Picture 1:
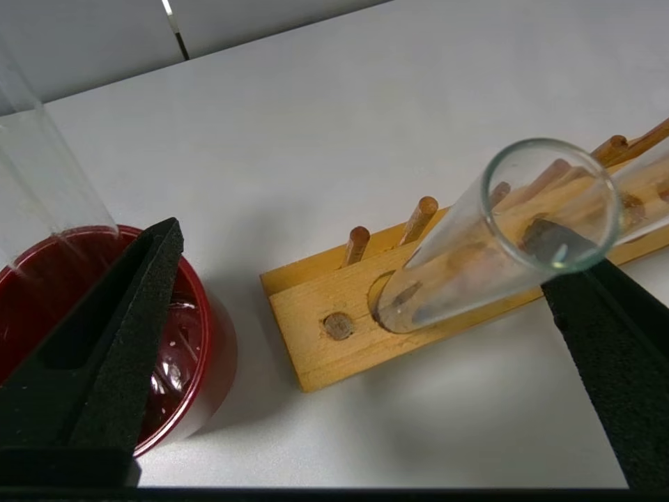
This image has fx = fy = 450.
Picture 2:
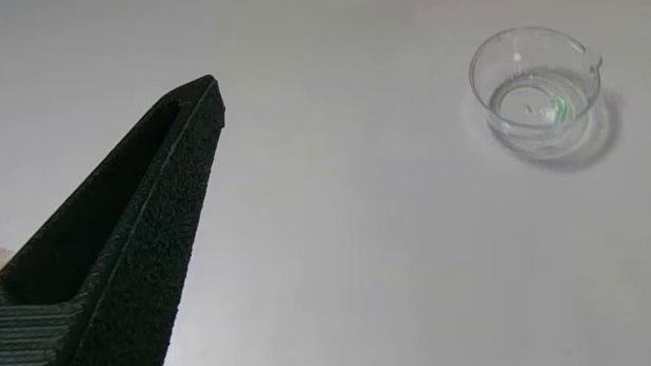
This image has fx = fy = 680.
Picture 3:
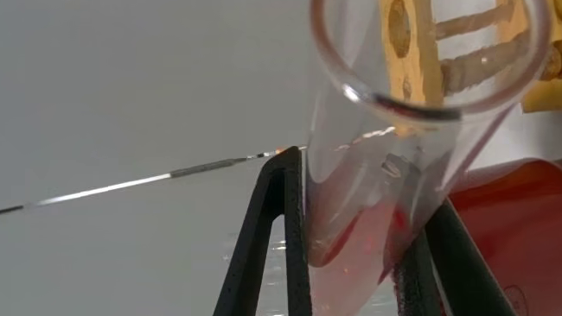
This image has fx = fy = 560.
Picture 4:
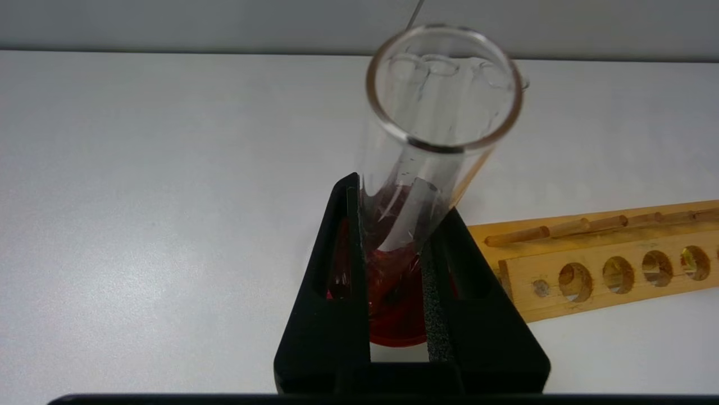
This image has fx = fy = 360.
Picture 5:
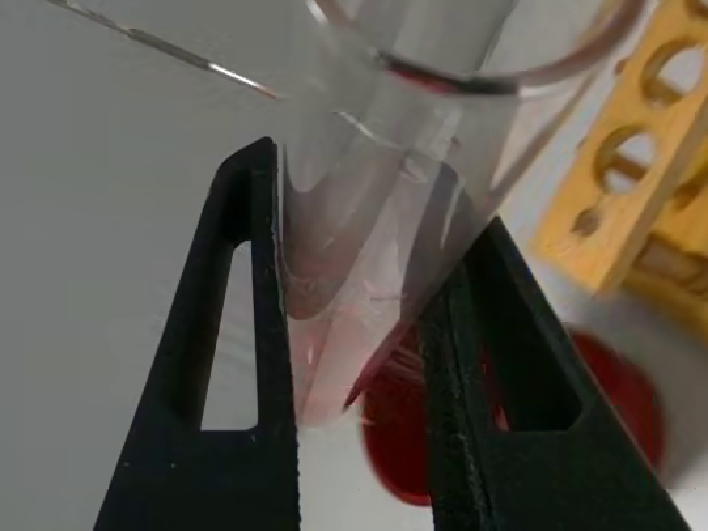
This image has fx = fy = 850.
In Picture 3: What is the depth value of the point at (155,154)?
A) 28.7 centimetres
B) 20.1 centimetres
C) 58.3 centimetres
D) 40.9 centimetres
D
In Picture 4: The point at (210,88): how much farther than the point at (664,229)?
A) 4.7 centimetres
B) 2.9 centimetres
A
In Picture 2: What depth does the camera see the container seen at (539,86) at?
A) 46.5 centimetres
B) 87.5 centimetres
A
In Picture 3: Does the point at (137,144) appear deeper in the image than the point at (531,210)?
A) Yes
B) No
A
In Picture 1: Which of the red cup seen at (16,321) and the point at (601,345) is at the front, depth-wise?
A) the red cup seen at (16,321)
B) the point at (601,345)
B
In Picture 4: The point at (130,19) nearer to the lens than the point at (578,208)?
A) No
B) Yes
B
